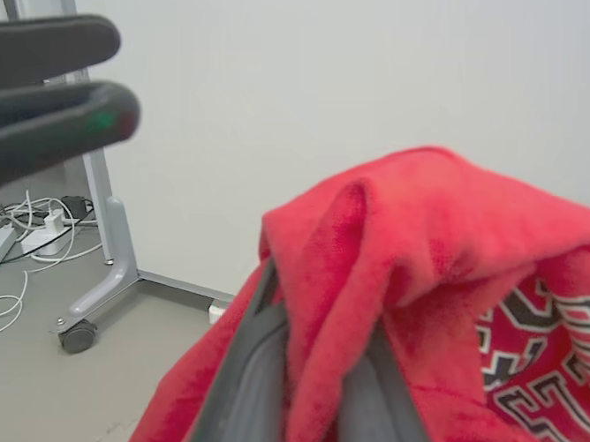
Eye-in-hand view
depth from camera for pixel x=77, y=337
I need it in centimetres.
About 81.6 cm.

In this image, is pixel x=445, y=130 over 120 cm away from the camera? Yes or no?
No.

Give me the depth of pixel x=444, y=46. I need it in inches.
That's 20.5 in.

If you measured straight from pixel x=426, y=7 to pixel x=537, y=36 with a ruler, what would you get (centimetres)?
Around 13.2 cm, point to point.

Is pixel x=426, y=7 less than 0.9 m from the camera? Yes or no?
Yes.

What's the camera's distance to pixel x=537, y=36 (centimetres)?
It's roughly 47.5 cm from the lens.

